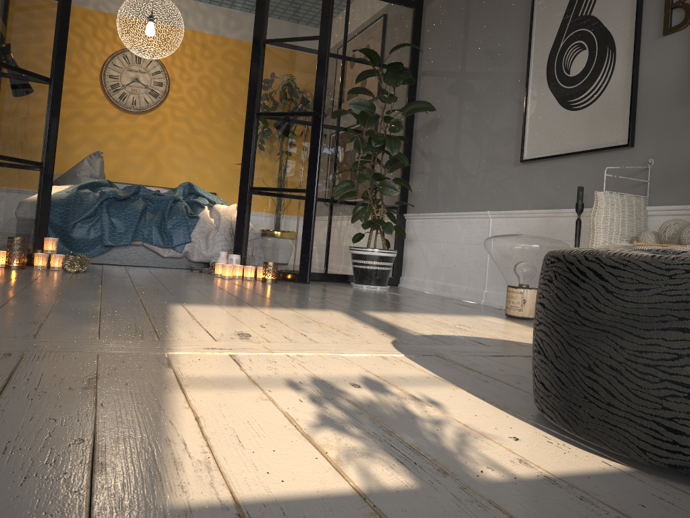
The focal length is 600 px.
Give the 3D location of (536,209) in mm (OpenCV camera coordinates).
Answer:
(1110, -289, 3458)

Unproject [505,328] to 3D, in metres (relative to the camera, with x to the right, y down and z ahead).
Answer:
(0.70, 0.30, 2.63)

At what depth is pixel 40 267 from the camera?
361 cm

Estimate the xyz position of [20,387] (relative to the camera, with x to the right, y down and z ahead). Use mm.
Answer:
(-600, 236, 1124)

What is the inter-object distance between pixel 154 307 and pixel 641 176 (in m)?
2.26

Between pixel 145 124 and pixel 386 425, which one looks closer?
pixel 386 425

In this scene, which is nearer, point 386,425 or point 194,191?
point 386,425

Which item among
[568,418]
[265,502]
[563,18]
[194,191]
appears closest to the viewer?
[265,502]

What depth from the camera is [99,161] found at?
18.6 feet

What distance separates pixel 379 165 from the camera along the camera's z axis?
442cm

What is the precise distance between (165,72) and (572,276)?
646 centimetres

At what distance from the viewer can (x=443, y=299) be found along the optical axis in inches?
155

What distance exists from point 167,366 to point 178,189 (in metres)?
4.03

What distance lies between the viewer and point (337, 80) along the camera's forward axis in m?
4.66

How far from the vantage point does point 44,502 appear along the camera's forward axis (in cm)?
68

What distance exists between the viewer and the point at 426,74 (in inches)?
188

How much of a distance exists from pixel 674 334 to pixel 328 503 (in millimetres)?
557

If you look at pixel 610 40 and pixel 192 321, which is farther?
pixel 610 40

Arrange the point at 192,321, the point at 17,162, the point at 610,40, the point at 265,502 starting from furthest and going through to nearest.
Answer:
the point at 17,162, the point at 610,40, the point at 192,321, the point at 265,502

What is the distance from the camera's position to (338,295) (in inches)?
142

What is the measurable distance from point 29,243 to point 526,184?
3147mm

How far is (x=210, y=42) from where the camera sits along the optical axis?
685 centimetres

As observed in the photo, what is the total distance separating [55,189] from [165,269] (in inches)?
47.1
